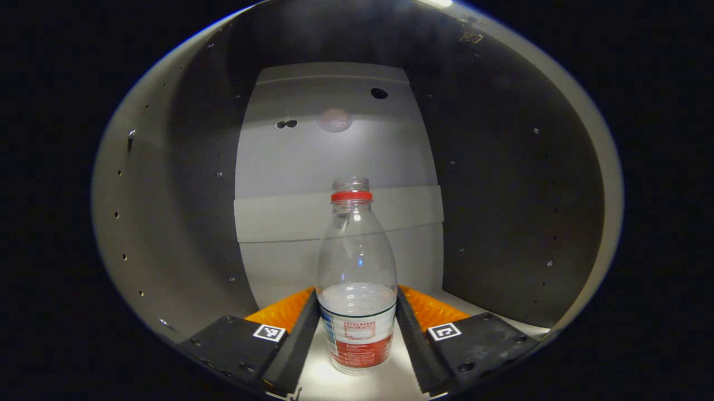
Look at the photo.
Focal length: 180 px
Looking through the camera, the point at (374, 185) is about twenty-seven centimetres away.
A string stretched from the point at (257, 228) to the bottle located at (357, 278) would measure twenty centimetres.
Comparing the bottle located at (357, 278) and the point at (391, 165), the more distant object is the point at (391, 165).
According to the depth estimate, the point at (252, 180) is twenty-four centimetres from the camera.
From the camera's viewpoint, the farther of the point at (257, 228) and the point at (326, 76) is the point at (326, 76).
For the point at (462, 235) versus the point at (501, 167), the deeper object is the point at (462, 235).
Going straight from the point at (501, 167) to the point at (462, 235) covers fourteen centimetres.
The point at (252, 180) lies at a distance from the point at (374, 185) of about nineteen centimetres.
